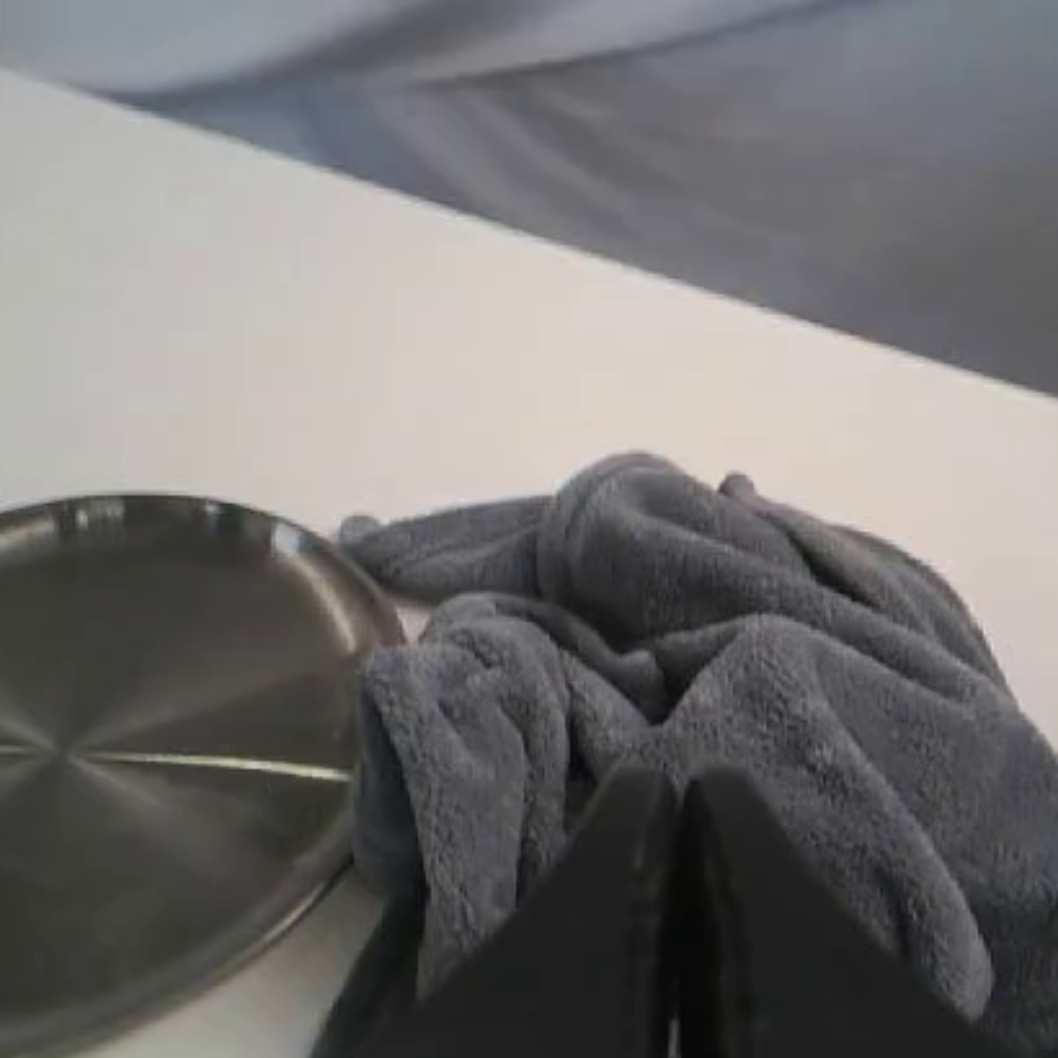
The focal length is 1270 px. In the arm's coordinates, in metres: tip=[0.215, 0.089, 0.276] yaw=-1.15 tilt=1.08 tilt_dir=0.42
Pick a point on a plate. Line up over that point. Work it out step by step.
Plate: at (73, 749)
Where the gripper would land: below the image
Error right in the image ≈ -0.217 m
Error up in the image ≈ 0.218 m
Image right, in the arm's axes = (cos(yaw), sin(yaw)) = (cos(-1.15), sin(-1.15)) = (0.408, -0.913)
Image up, in the arm's axes = (-sin(yaw), cos(yaw)) = (0.913, 0.408)
Move = error right × image right + error up × image up = -0.217 × (0.408, -0.913) + 0.218 × (0.913, 0.408) = (0.110, 0.287) m
New position = tip + move = (0.215, 0.089) + (0.110, 0.287) = (0.325, 0.376) m
Distance to move = √(0.110² + 0.287²) = 0.307 m
Lined up already (within 0.02 m)? 0.307 ≥ 0.02, so no
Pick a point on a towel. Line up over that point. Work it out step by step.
Towel: at (793, 672)
Where the gripper would land: below the image
Error right in the image ≈ 0.047 m
Error up in the image ≈ 0.191 m
Image right, in the arm's axes = (cos(yaw), sin(yaw)) = (cos(-1.15), sin(-1.15)) = (0.408, -0.913)
Image up, in the arm's axes = (-sin(yaw), cos(yaw)) = (0.913, 0.408)
Move = error right × image right + error up × image up = 0.047 × (0.408, -0.913) + 0.191 × (0.913, 0.408) = (0.194, 0.035) m
New position = tip + move = (0.215, 0.089) + (0.194, 0.035) = (0.409, 0.124) m
Distance to move = √(0.194² + 0.035²) = 0.197 m
Lined up already (within 0.02 m)? 0.197 ≥ 0.02, so no
